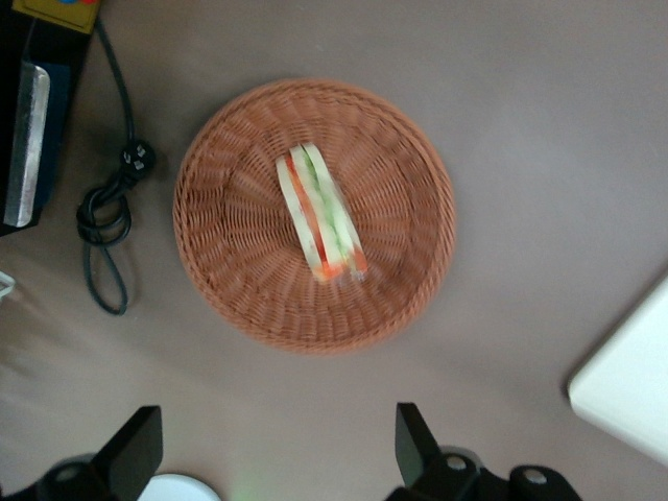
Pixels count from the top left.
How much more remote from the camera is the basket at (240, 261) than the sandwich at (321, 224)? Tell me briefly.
Around 8.5 cm deeper.
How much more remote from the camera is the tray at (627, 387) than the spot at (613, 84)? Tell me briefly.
Around 9.4 cm deeper.
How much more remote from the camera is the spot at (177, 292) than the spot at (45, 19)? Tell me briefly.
Around 15.0 cm deeper.
